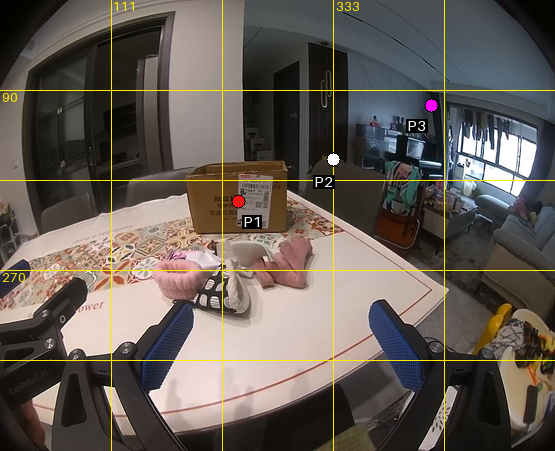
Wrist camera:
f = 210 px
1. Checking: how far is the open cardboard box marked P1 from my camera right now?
18.7 in
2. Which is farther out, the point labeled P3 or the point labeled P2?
the point labeled P3
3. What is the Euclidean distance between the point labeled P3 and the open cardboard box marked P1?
205.4 in
